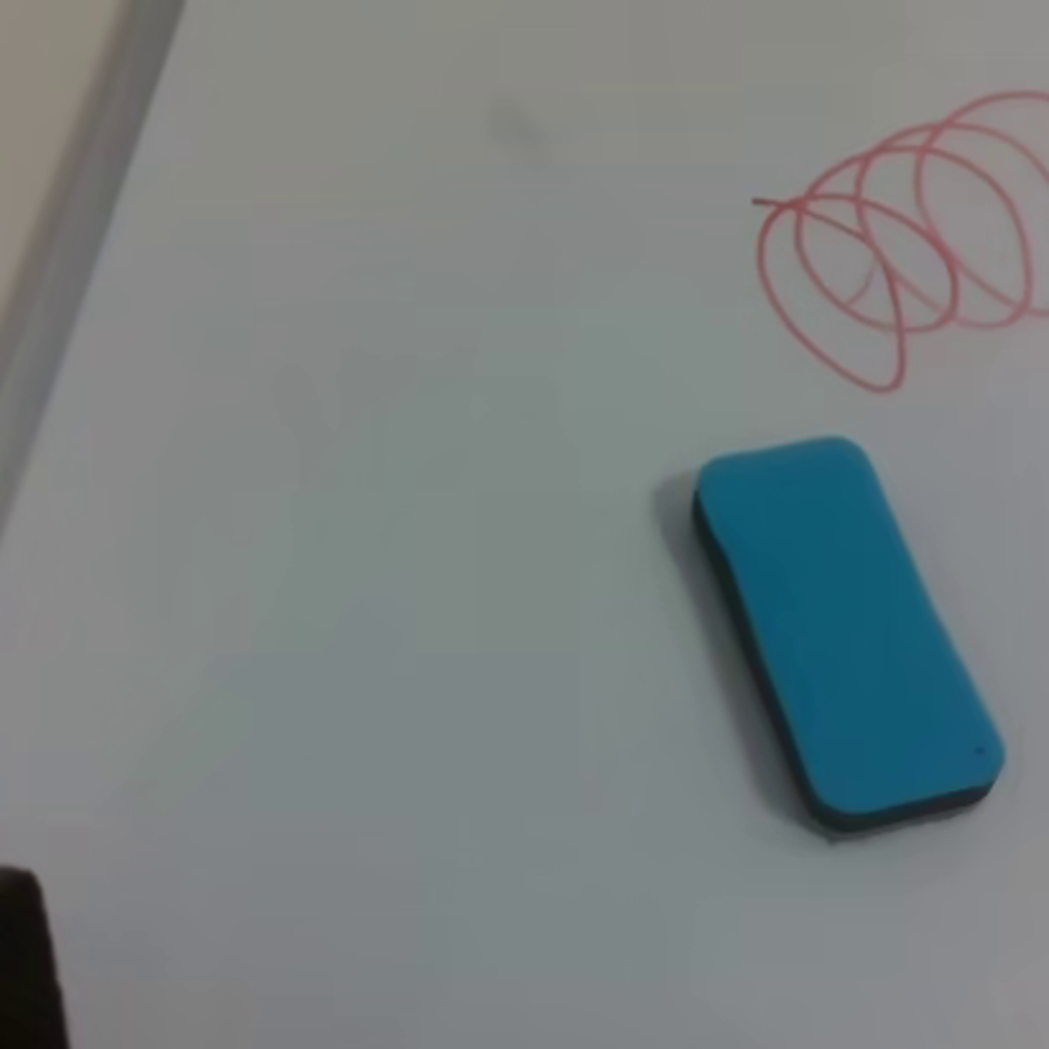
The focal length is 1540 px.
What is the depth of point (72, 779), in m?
0.36
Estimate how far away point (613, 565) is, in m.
0.40
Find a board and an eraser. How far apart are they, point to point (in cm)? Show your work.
Board: at (404, 641), depth ≈ 38.5 cm
Eraser: at (848, 636), depth ≈ 37.6 cm
Offset across the image ≈ 10.9 cm
Depth offset = 38.5 − 37.6 = 0.9 cm
Distance = √(offset across the image² + depth offset²) = √(10.9² + 0.9²) = 10.9 cm
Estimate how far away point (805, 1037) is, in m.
0.34
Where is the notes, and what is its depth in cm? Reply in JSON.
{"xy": [937, 230], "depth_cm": 47.0}
